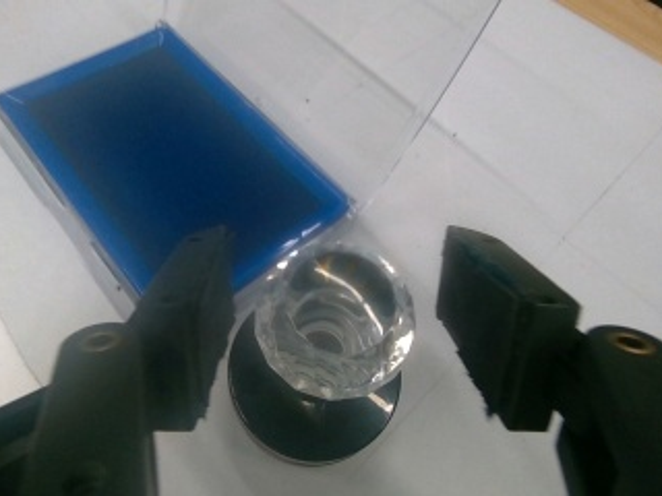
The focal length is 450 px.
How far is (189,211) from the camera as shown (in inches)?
6.50

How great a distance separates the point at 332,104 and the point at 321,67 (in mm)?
27

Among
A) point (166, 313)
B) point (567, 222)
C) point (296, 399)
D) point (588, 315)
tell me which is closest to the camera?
point (166, 313)

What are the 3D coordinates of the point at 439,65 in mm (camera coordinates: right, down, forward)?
(58, -99, 247)

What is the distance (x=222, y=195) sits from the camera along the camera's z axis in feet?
0.560

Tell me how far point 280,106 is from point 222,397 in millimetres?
138

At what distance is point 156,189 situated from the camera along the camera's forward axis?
0.168 meters

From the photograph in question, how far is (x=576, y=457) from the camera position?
68 mm

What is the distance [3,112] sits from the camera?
0.175 m

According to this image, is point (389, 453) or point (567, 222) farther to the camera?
point (567, 222)

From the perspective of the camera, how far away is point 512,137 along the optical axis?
0.227m

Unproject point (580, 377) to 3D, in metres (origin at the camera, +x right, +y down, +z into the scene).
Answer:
(0.037, 0.019, 0.070)

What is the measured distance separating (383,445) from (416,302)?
5.4 centimetres

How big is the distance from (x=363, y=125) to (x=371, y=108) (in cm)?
1.2

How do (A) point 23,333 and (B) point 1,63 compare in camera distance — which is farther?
(B) point 1,63

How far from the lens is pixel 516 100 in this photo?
0.792ft

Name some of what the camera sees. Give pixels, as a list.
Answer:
- faceted clear knob [334,321]

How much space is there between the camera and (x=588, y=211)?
21.0cm
